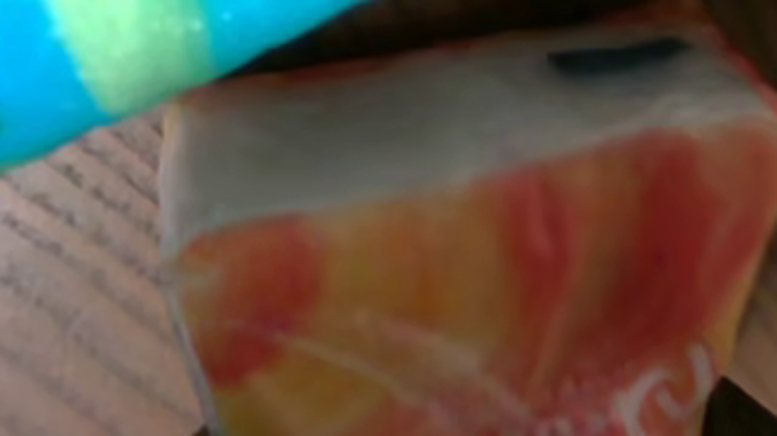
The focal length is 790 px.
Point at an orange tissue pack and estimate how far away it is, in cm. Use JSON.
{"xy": [473, 214], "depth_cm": 6.2}
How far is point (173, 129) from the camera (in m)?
0.069
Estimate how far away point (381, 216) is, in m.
0.060
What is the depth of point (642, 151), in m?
0.064
